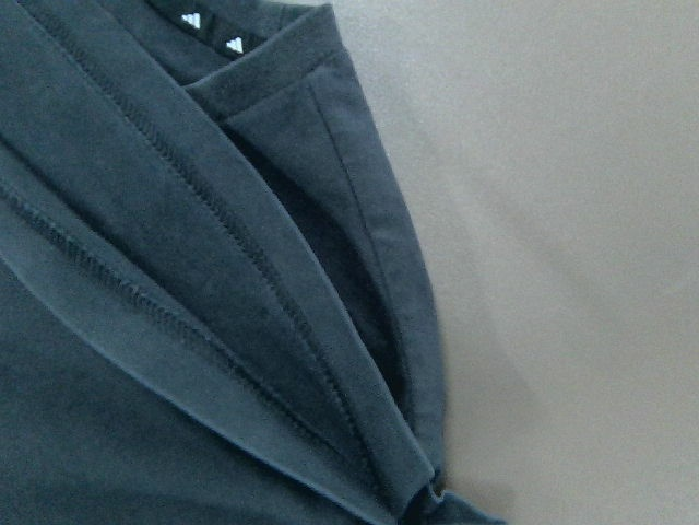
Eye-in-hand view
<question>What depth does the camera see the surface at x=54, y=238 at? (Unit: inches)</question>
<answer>6.5 inches.</answer>
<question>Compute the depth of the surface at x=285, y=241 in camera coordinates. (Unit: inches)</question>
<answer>6.3 inches.</answer>
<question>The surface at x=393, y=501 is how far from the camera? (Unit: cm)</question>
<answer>14.8 centimeters.</answer>
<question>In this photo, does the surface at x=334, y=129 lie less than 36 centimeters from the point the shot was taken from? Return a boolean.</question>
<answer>True</answer>
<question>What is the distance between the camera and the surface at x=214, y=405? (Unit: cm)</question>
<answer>15.0 centimeters.</answer>
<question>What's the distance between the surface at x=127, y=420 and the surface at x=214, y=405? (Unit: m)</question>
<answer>0.031 meters.</answer>
